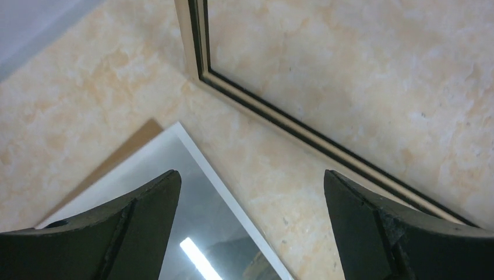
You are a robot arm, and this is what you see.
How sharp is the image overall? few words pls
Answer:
A bit soft and blurry
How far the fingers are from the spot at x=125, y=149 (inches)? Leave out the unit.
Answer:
9.7
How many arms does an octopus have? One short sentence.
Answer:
An octopus has eight arms.
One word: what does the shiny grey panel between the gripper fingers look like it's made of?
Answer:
Glass
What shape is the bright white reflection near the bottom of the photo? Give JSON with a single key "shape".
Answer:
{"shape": "long thin strip"}
